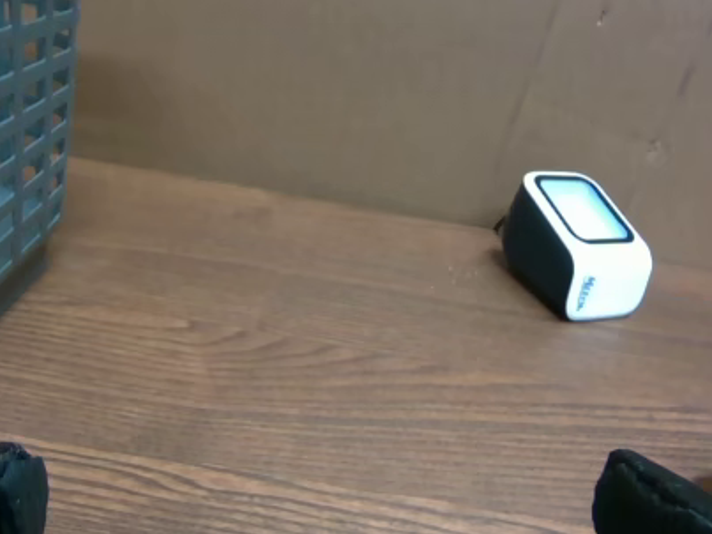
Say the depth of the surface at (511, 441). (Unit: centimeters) ~35.7 cm
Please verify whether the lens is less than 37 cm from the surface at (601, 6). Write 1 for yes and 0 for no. 0
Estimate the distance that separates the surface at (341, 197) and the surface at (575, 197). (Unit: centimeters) ~23.7 cm
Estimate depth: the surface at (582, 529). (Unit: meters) ~0.310 m
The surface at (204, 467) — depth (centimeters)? ~29.0 cm
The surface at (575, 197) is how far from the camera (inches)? ~20.7 in
